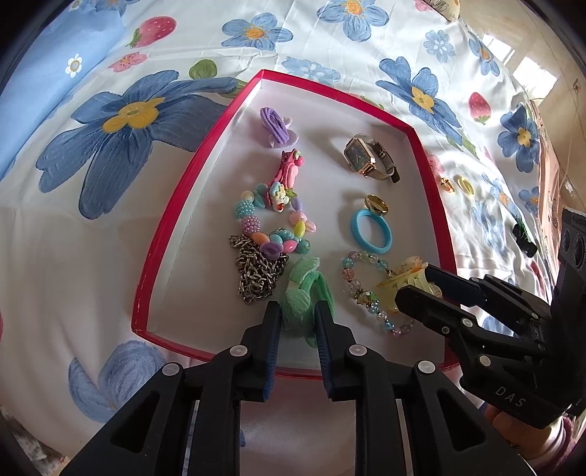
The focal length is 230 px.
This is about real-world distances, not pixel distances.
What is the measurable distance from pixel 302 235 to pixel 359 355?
0.110 metres

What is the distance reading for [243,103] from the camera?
0.203 meters

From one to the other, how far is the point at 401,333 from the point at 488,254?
0.233 meters

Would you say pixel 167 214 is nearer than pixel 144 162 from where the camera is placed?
Yes

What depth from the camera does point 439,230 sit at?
0.200 metres

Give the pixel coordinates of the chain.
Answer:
(256, 271)

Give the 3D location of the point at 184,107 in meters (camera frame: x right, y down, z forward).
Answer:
(-0.131, -0.167, 0.207)

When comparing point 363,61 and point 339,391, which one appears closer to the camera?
point 339,391

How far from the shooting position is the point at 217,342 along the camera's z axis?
124 millimetres

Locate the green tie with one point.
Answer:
(306,293)

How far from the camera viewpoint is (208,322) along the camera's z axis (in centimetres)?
12.8

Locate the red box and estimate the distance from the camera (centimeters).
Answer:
(421, 154), 24.6 centimeters

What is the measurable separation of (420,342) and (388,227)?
106 mm

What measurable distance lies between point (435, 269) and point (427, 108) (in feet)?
1.844

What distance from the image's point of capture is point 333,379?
0.068 m

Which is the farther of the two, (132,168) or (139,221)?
(132,168)

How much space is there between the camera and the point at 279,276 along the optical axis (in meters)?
0.151

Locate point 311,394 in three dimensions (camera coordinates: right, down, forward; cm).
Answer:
(1.0, 9.2, 12.2)

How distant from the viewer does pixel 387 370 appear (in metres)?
0.068

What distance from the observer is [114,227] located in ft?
0.466
